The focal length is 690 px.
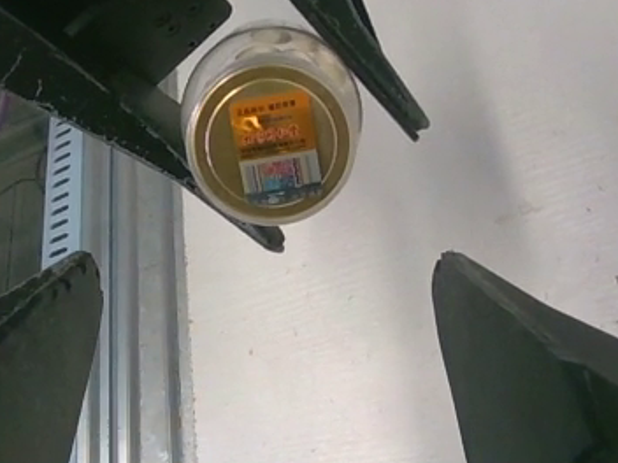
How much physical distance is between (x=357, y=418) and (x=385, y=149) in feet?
0.473

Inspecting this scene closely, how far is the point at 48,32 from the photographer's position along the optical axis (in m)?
0.172

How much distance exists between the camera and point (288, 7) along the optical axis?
0.449m

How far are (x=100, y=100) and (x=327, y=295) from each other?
0.214 m

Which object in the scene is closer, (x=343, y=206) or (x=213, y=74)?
(x=213, y=74)

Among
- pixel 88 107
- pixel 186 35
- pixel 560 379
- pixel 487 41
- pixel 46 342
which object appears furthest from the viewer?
pixel 487 41

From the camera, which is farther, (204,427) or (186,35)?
(204,427)

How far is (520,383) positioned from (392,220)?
269 mm

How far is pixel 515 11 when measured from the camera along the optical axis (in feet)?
1.225

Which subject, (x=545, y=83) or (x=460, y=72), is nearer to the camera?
(x=545, y=83)

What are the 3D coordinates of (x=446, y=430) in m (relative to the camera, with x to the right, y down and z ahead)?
(0.063, 0.092, 0.325)

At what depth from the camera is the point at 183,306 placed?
41.6 centimetres

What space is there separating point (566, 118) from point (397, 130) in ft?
0.290

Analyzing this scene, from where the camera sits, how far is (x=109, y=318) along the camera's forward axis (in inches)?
17.30

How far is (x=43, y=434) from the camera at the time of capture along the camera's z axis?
112mm

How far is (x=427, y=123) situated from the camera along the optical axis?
208 millimetres

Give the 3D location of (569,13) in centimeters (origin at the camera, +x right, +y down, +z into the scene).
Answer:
(13.8, -11.6, 35.9)

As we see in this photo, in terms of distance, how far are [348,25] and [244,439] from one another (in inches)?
9.89

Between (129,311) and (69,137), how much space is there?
162 mm

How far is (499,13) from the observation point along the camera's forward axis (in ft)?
1.240

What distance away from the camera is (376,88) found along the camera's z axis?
7.72 inches

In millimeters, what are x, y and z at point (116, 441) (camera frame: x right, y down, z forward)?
(-115, 125, 410)

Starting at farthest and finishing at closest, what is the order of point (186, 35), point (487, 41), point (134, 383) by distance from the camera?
point (134, 383)
point (487, 41)
point (186, 35)
